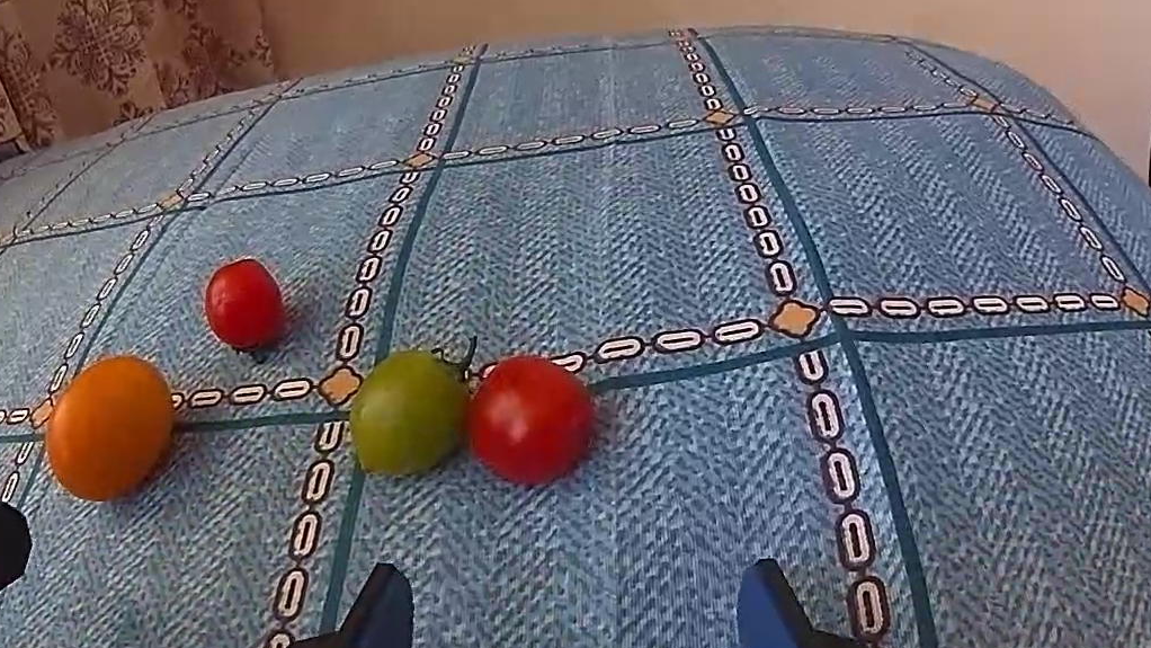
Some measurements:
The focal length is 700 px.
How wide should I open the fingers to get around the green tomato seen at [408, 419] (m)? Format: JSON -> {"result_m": 0.028}
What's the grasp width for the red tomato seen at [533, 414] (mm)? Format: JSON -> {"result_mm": 28}
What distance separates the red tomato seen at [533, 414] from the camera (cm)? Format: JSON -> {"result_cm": 14.9}
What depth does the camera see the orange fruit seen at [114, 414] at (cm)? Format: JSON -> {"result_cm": 15.7}
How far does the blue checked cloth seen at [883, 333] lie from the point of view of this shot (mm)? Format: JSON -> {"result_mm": 169}
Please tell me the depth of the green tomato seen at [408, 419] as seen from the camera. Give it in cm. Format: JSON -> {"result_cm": 15.4}
